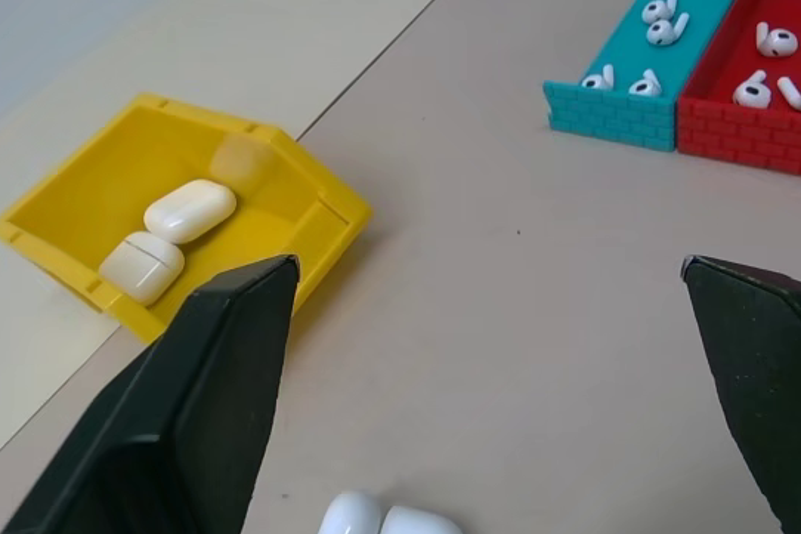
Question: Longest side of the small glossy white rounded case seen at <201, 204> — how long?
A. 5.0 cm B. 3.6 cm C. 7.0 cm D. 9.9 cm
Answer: A

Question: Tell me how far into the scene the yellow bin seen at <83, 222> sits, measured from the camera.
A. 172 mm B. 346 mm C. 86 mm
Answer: B

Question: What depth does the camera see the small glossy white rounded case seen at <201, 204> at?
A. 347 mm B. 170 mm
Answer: A

